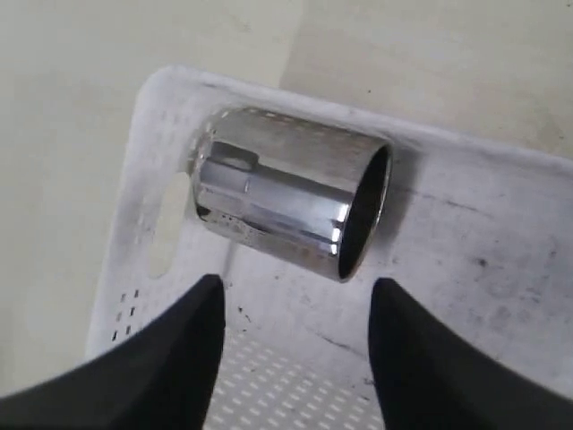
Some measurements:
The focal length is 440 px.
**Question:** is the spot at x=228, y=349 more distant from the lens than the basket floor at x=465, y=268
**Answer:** Yes

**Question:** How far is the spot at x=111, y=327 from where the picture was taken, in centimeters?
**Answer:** 21.1cm

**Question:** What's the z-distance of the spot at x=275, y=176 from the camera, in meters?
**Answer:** 0.181m

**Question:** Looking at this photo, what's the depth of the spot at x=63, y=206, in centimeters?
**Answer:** 32.4cm

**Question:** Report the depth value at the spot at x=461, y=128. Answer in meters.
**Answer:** 0.207m

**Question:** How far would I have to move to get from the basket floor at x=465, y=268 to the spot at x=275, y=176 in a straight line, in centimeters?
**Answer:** 10.3cm

